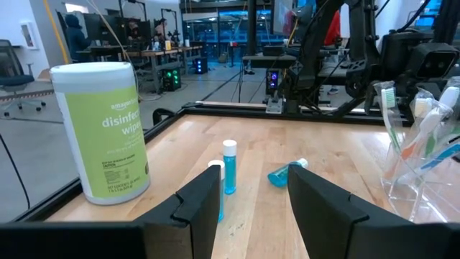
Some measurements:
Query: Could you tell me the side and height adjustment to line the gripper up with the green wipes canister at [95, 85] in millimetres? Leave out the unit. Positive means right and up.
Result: (-195, +7)
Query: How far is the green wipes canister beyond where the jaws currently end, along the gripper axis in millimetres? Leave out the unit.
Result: 216
